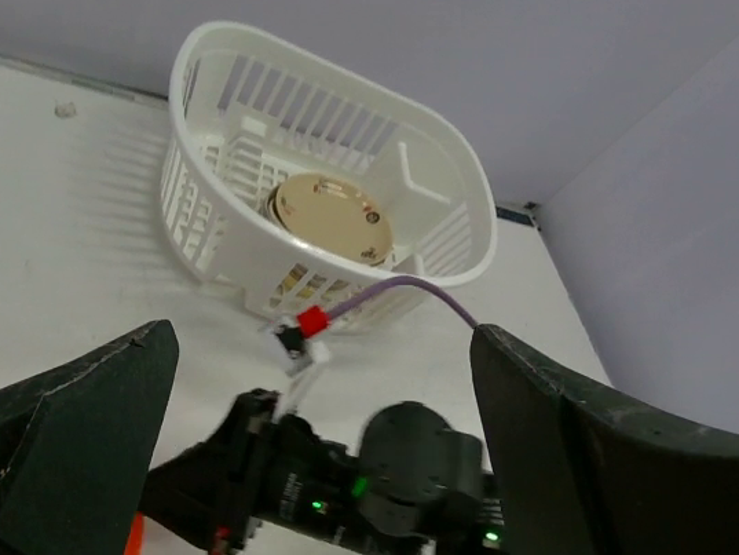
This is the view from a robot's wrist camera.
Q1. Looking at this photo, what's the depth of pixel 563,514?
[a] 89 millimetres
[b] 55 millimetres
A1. a

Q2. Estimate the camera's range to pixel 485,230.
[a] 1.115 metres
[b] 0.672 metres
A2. b

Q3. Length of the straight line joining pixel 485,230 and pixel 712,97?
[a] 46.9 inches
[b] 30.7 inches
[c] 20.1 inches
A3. c

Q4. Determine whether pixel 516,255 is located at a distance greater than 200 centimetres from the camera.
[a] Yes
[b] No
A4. b

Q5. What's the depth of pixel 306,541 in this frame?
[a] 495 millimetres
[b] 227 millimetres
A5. a

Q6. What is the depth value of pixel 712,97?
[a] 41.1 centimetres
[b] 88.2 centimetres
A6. b

